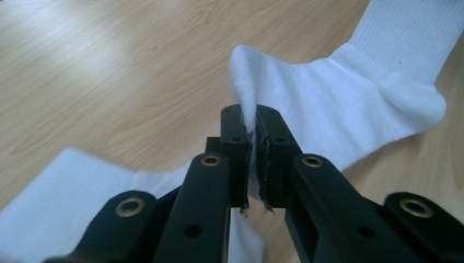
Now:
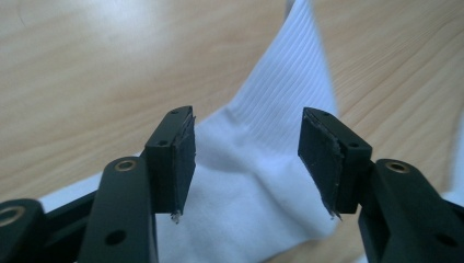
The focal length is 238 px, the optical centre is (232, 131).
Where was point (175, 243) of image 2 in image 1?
out of view
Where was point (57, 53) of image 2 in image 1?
out of view
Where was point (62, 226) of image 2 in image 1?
on the gripper
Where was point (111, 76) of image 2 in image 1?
[16, 193]
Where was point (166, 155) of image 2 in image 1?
on the gripper
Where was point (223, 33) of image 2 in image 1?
[122, 120]
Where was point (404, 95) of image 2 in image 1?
hidden
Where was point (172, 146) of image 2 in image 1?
on the gripper
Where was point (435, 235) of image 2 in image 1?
on the gripper
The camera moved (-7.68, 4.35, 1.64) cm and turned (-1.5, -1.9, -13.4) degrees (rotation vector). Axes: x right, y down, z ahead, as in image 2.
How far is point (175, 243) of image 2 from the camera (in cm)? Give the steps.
Same point in image 1: out of view, so can't triangulate
Depth by eye ~ 12.3 cm
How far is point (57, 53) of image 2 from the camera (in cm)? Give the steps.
Same point in image 1: out of view, so can't triangulate
Depth by eye ~ 17.5 cm
